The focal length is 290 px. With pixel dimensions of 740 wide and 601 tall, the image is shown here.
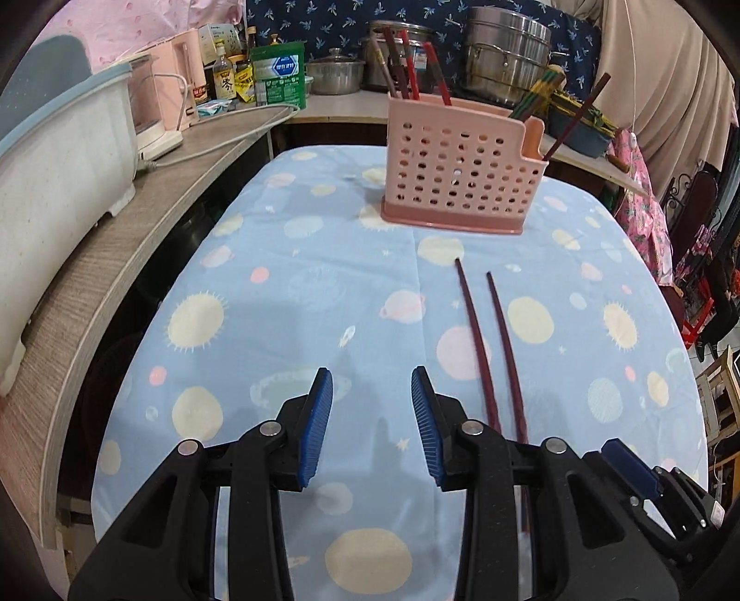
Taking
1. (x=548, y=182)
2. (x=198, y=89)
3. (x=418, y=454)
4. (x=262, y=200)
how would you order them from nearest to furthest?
(x=418, y=454) < (x=262, y=200) < (x=548, y=182) < (x=198, y=89)

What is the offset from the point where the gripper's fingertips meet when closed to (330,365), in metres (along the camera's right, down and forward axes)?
(-0.031, 0.015, 0.081)

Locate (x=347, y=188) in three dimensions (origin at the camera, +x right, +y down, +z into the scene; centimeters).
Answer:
(-3.3, -15.5, 37.5)

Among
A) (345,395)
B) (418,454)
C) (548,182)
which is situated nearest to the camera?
(418,454)

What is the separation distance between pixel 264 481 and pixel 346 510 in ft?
0.420

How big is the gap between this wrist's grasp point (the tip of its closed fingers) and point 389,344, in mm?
96

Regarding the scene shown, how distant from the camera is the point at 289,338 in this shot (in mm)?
224

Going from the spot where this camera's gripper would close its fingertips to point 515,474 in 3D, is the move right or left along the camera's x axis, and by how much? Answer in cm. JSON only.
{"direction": "right", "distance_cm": 4.0}

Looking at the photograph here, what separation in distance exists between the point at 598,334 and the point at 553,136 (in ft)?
2.493

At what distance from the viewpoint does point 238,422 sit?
0.178m

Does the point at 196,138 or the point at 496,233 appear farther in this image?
the point at 196,138

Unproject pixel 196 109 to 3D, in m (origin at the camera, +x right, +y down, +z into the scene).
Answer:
(-0.413, -0.449, 0.464)

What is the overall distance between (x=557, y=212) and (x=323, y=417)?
18.13 inches

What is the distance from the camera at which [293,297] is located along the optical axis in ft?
0.825

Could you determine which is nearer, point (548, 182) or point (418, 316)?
point (418, 316)

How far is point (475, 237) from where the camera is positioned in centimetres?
31.3

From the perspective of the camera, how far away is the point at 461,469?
64 millimetres

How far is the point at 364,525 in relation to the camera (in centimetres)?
13.9

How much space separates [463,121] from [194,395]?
338 mm

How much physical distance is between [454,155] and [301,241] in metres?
0.186

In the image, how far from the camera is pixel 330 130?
1.886ft

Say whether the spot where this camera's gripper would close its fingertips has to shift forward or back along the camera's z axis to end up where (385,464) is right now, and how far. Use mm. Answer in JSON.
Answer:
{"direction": "forward", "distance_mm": 36}

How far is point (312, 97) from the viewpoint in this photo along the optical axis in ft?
2.195

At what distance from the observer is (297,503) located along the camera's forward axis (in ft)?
0.479

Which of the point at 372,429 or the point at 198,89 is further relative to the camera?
the point at 198,89

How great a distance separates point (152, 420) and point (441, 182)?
0.359 metres

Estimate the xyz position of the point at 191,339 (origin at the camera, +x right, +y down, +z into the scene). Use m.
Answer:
(-0.161, 0.035, 0.218)
